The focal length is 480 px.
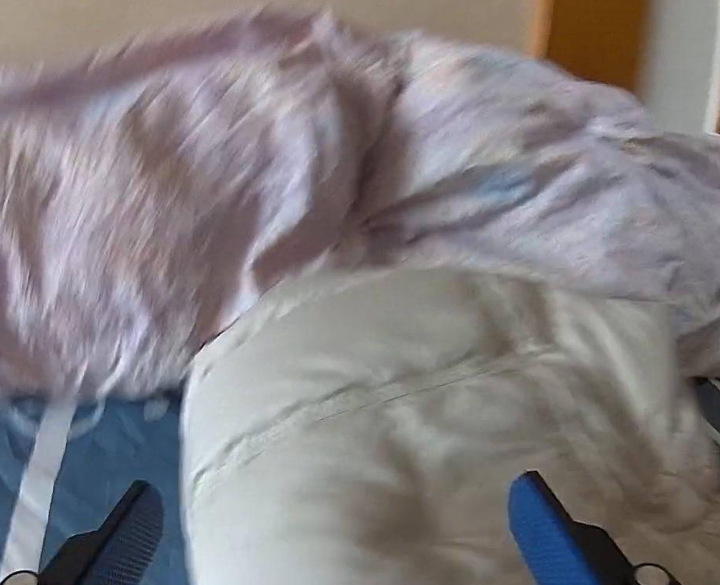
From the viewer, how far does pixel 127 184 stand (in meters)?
0.326

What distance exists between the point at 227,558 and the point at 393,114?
38.6 cm

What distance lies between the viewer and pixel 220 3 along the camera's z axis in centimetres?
41.8

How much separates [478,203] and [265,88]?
216 millimetres

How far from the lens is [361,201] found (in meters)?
0.447

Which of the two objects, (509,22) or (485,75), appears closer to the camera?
(485,75)

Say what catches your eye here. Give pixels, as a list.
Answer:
- pale cream garment [418,508]

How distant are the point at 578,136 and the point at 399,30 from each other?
0.217 meters

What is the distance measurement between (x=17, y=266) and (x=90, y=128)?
0.125m

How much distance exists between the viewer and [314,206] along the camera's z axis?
37.5cm

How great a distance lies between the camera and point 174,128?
352mm

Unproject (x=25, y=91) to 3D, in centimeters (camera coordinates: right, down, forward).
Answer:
(-29.0, -19.0, 32.3)

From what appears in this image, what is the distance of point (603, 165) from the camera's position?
42.4cm

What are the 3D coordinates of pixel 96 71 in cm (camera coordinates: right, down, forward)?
(-22.3, -20.0, 34.1)

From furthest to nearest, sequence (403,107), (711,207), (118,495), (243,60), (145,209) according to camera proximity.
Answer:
(711,207) > (403,107) > (243,60) > (145,209) > (118,495)

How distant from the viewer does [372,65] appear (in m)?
0.408

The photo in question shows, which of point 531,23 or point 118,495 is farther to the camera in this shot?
point 531,23

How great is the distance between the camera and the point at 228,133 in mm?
361
